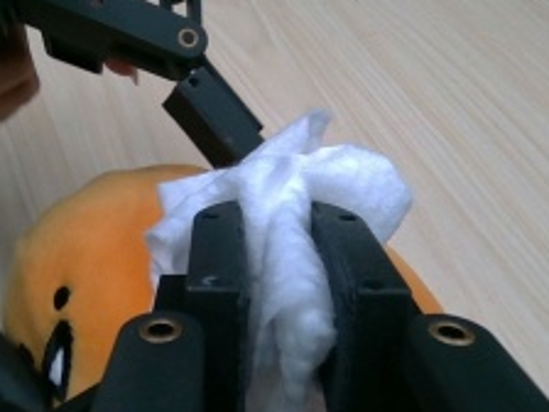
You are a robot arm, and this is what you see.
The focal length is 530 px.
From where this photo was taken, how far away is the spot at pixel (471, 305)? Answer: 0.256 meters
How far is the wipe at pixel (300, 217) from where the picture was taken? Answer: 0.097 meters
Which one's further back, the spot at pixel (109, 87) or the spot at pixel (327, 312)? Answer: the spot at pixel (109, 87)
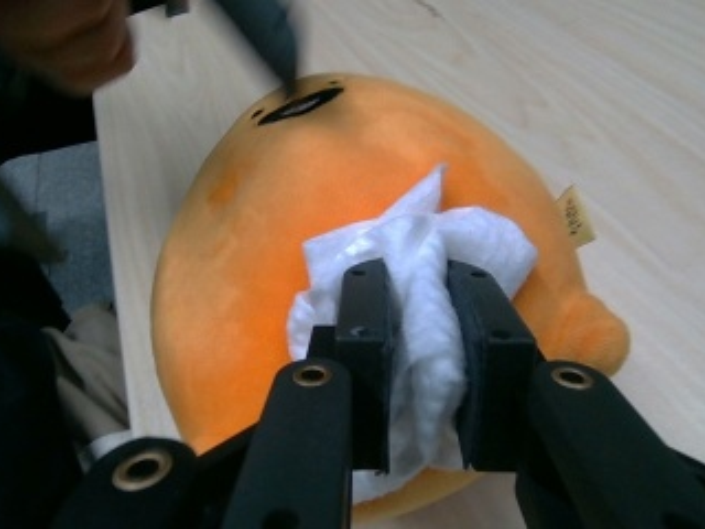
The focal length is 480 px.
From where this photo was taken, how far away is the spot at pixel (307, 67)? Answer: 0.344 meters
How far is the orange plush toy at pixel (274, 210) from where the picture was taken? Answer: 0.120 meters
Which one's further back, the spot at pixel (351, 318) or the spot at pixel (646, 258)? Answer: the spot at pixel (646, 258)
